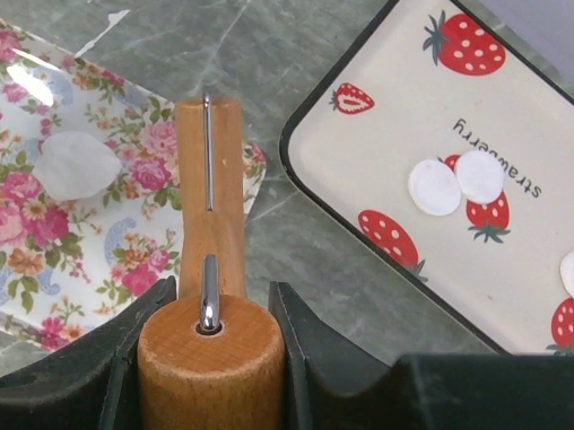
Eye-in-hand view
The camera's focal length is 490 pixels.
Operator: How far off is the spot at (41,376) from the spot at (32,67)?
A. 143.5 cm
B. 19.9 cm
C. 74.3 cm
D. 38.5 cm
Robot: D
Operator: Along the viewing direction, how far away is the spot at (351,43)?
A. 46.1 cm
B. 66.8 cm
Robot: A
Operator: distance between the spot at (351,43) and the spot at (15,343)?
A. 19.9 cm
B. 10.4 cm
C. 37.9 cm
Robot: C
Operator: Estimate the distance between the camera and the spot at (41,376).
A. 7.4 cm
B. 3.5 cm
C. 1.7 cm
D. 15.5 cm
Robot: A
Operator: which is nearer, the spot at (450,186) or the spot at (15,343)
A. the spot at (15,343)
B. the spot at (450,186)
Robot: A
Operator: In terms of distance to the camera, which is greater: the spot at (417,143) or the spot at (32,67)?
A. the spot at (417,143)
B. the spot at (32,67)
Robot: A
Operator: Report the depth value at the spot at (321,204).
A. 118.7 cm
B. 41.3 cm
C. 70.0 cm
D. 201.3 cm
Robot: B
